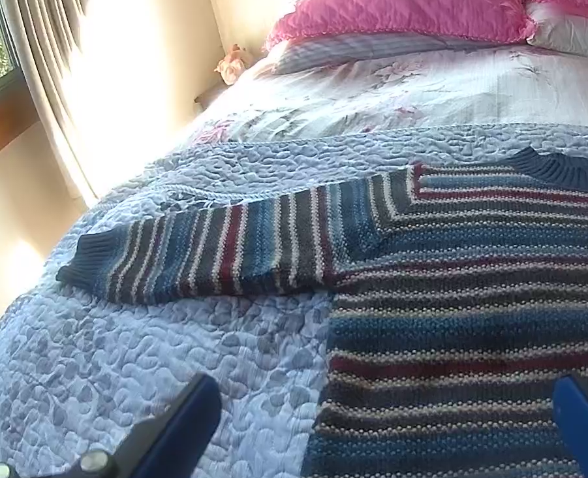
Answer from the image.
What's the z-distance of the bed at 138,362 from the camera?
15.0 in
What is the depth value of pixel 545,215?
13.3 in
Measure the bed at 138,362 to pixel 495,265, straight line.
14.2 in
